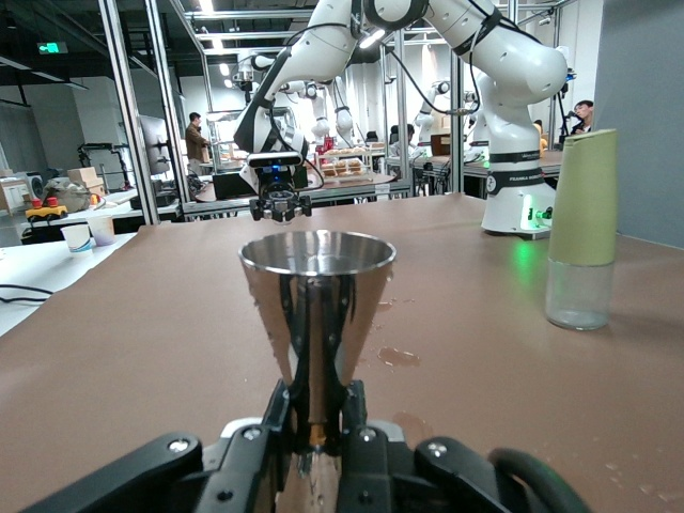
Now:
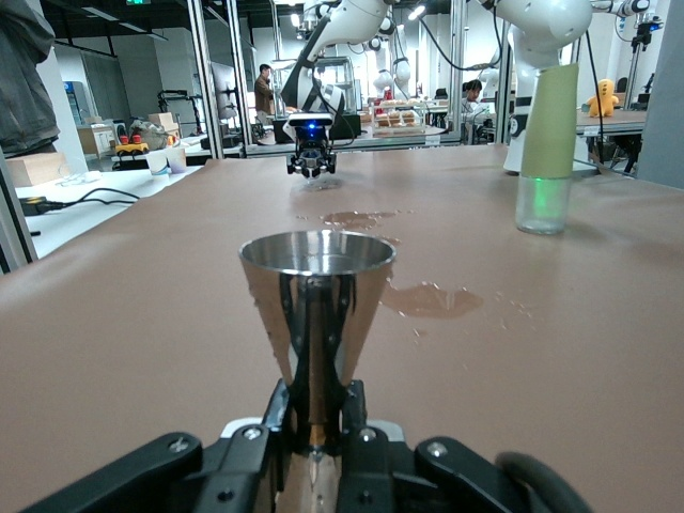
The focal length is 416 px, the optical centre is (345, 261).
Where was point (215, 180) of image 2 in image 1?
[152, 254]
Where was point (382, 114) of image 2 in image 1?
[327, 164]
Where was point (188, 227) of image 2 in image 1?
[122, 343]
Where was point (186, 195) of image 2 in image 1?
[116, 282]
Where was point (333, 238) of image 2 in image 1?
moved
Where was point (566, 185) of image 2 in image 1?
[611, 270]
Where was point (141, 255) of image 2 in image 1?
[50, 412]
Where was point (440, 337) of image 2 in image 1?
out of view
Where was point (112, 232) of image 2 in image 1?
[7, 361]
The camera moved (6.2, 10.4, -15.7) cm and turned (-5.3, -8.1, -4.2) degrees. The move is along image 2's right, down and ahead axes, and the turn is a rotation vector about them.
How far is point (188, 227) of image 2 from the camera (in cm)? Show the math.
In image 1: (122, 343)
Lens distortion: small
Without the rotation = (122, 343) rotated by (5.3, 8.1, 4.2) degrees = (191, 287)
Shift in y = 287 - 227 = 60 px
Pixels from centre = 287 - 261 = 26 px
Depth = (focal length * move down - pixels from centre * move ahead) / shift = (416 * 10.4 - 26 * (-15.7)) / 60 = (4326.4 - (-408.2)) / 60 = 4734.6 / 60 = 78.9 cm
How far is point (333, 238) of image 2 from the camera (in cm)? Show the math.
In image 1: it moved, so can't triangulate
Estimated depth: about 13.3 cm
